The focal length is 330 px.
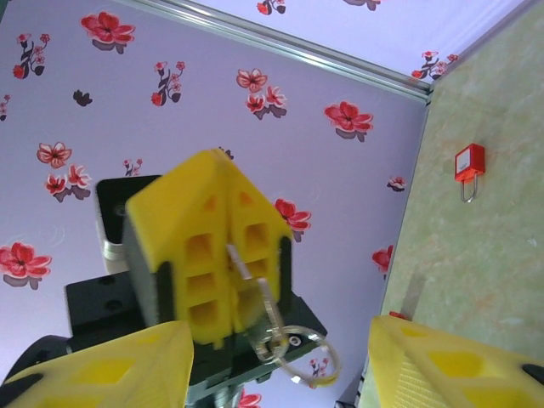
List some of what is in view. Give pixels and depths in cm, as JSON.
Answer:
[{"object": "red padlock", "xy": [469, 161], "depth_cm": 47.0}]

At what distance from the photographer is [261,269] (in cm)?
12.0

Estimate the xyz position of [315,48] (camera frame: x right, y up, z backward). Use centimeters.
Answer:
(9.5, 35.7, -75.5)

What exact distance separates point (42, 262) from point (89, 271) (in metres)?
0.095

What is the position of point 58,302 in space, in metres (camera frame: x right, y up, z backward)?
(-0.442, -0.199, -0.670)

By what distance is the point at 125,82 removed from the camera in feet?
2.397

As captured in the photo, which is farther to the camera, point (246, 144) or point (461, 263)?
point (246, 144)

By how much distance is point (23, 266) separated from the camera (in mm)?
668

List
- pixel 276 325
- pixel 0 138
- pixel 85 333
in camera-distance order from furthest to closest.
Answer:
1. pixel 0 138
2. pixel 85 333
3. pixel 276 325

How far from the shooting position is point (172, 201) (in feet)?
0.338

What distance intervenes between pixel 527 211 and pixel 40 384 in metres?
0.453

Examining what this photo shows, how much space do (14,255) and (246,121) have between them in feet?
1.829

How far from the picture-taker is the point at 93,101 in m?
0.718

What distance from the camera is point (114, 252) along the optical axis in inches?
6.73

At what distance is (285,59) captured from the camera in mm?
772

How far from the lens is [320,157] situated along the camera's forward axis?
2.489 ft

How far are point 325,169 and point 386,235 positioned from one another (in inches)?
8.00

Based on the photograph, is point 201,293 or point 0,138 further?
point 0,138
